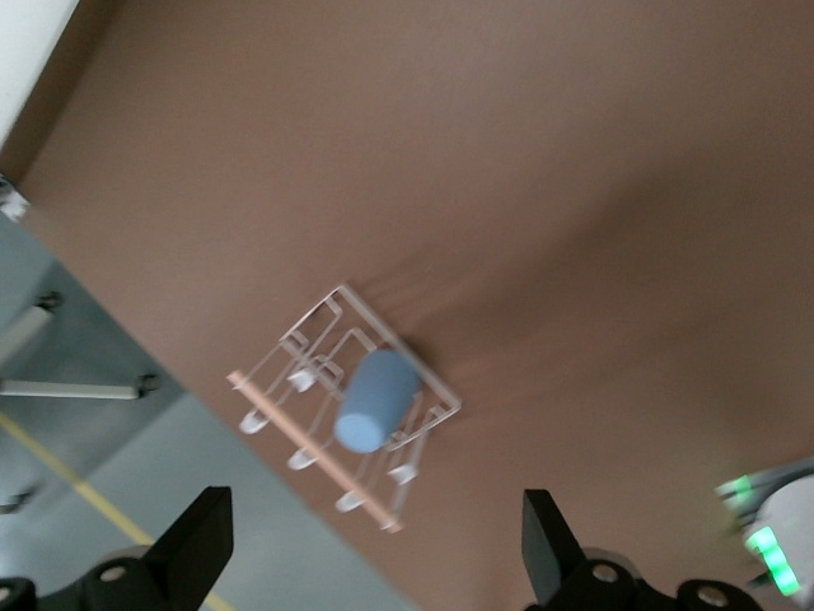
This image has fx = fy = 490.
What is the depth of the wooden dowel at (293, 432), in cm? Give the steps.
True size ≈ 25.1 cm
Edge pixels: (230, 373), (397, 530)
Size in pixels = √((397 − 230)² + (530 − 373)²) = 229 px
Distance from the camera = focal length × true size ÷ size in pixels = 490 × 25.1 ÷ 229 = 53.7 cm
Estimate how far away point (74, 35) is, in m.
0.534
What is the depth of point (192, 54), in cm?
52.7
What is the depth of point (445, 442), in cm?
69.4
